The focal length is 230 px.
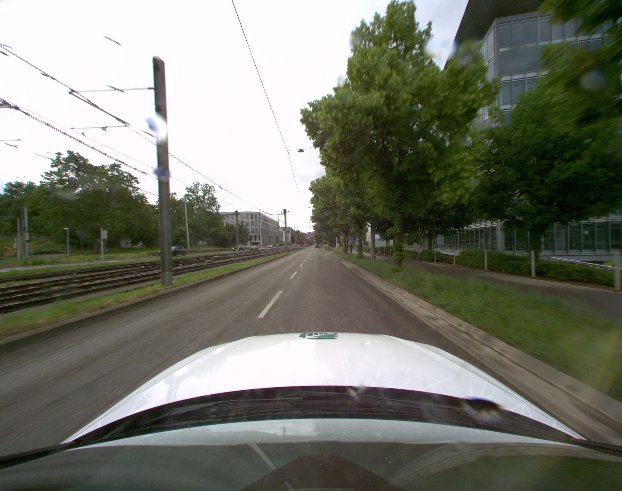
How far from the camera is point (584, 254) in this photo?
27.6m

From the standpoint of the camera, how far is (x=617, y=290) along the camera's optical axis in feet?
20.9

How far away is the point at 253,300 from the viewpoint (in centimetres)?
662

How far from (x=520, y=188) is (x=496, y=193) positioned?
36.1 inches

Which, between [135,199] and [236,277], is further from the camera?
[135,199]

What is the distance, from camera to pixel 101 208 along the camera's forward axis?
38850 millimetres

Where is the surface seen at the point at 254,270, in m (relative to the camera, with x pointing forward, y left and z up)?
(14.47, 3.80, -1.63)

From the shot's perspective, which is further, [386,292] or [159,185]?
[159,185]

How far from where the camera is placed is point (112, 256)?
3497 centimetres

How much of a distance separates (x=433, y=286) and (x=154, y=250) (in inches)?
2022

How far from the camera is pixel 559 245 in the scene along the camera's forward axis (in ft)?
94.3

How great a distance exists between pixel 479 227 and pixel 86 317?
4201cm

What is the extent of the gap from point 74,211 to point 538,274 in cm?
5107

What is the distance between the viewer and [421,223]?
18807mm

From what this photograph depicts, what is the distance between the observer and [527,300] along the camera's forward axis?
533cm

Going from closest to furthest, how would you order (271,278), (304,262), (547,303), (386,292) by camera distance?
(547,303) → (386,292) → (271,278) → (304,262)

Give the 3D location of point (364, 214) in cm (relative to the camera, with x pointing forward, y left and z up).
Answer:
(1923, -403, 244)

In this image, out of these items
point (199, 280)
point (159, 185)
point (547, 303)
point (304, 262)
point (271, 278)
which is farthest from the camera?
point (304, 262)

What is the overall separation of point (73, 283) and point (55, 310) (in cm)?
743

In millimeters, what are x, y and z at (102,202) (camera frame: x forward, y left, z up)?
(42944, 39274, 7607)

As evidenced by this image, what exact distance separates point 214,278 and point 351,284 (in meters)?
6.09

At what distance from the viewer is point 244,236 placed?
76.6 metres

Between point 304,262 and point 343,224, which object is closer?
point 304,262
